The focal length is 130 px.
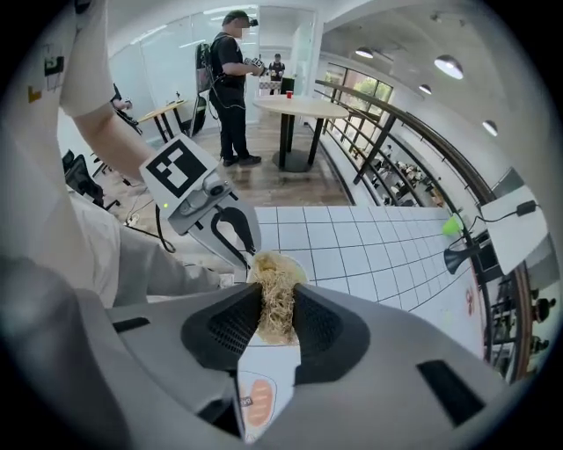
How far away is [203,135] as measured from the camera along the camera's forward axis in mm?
2042

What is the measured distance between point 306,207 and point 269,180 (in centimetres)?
117.4

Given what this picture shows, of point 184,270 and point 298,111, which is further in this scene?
point 298,111

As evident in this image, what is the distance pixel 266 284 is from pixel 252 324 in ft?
0.116

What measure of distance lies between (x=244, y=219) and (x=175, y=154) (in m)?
0.128

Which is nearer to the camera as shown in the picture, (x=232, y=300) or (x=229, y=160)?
(x=232, y=300)

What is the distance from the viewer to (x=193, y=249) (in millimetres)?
1003

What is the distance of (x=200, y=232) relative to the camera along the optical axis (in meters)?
0.163

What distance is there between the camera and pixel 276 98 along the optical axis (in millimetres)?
1099

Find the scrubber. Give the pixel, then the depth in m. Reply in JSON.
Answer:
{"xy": [277, 303], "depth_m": 0.096}

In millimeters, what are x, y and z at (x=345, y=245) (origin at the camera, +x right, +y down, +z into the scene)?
(159, 61, 297)

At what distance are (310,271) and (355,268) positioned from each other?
10.7cm

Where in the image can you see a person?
(231, 84)

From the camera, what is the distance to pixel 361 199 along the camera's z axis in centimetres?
122.9

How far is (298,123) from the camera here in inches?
94.04

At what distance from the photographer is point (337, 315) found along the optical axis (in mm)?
55

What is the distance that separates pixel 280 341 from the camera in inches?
3.46

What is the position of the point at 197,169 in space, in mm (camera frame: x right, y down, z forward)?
(-98, -62, 141)

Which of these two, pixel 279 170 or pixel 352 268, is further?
pixel 279 170
